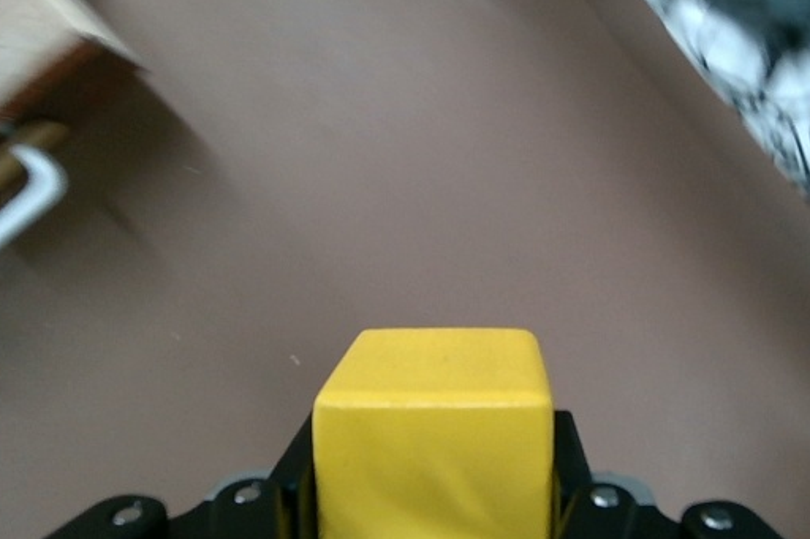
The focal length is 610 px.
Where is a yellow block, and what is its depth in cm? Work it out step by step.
Pixel: (431, 416)
Edges: (315, 463), (551, 463)
Size in pixels = 551 - 315 = 236 px
Real size ≈ 5.0 cm
Distance from the camera = focal length × real size / size in pixels = 610 × 5.0 / 236 = 12.9 cm
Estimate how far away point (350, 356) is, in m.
0.153
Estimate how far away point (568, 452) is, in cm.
13.3
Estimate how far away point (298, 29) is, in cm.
54.7
